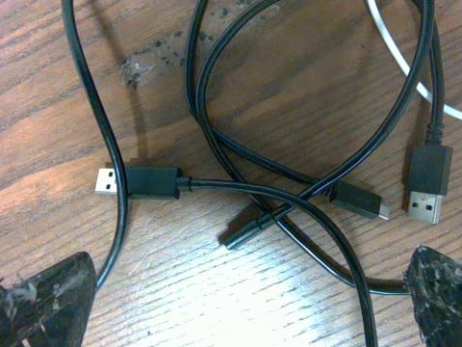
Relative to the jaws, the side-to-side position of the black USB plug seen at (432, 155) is 8cm to the right.
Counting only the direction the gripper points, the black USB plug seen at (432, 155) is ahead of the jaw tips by 5cm.
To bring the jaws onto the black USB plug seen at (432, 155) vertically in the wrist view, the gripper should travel 2cm up.
